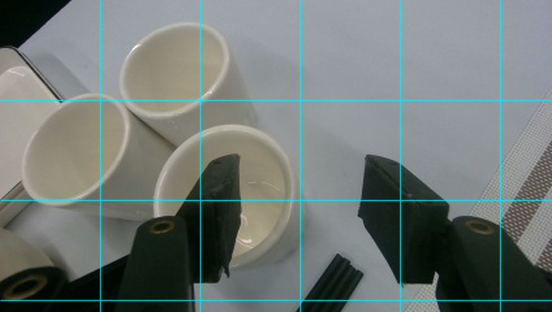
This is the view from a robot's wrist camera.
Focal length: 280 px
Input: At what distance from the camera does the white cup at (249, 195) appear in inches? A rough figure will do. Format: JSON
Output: {"value_in": 7}
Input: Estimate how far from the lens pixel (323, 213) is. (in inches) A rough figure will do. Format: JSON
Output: {"value_in": 7}
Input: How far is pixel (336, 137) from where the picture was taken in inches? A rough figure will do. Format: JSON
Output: {"value_in": 8}
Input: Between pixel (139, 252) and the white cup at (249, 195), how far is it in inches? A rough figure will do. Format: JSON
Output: {"value_in": 5}
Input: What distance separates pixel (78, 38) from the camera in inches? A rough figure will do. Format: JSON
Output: {"value_in": 11}
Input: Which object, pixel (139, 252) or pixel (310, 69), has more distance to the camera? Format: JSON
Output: {"value": "pixel (310, 69)"}
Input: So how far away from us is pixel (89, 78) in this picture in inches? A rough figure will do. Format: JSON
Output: {"value_in": 10}
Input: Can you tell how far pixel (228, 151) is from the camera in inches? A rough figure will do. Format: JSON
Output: {"value_in": 6}
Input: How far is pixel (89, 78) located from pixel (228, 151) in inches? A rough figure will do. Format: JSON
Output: {"value_in": 8}
